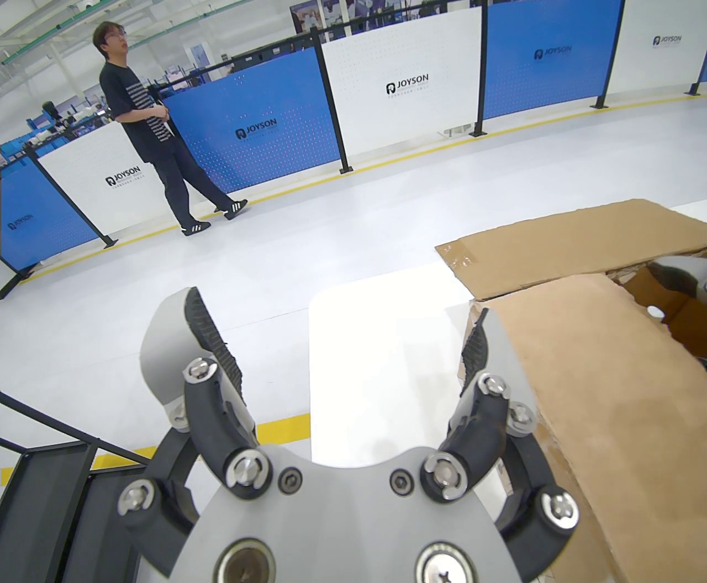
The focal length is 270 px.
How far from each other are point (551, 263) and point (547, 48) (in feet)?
11.032

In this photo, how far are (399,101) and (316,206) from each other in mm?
1249

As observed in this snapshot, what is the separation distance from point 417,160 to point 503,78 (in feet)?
3.604

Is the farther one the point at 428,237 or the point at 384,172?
the point at 384,172

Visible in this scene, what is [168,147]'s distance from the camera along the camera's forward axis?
75.18 inches

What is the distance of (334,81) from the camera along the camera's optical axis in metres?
2.156

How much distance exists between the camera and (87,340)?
5.673 ft

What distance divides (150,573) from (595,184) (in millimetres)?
3046

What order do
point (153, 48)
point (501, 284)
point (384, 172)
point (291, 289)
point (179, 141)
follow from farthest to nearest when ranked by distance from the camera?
point (153, 48), point (384, 172), point (179, 141), point (291, 289), point (501, 284)

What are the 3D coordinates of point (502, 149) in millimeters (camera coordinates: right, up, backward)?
(1419, 1322, -2274)

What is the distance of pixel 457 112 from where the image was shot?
2463mm

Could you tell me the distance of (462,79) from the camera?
2279mm

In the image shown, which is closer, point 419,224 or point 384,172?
point 419,224

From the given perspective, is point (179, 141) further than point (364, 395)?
Yes

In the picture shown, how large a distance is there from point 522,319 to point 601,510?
0.471 feet

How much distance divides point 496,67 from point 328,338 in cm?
313.6

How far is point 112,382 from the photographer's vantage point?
1417 millimetres

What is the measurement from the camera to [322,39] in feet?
6.594

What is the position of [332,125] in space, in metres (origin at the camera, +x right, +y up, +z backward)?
(-0.096, 1.578, -2.379)

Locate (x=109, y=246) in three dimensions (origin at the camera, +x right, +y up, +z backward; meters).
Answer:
(-2.522, 0.556, -2.733)

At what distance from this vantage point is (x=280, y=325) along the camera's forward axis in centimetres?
142.3

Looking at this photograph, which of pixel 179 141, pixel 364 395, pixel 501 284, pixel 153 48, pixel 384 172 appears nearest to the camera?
pixel 501 284

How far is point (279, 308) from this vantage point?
1511mm
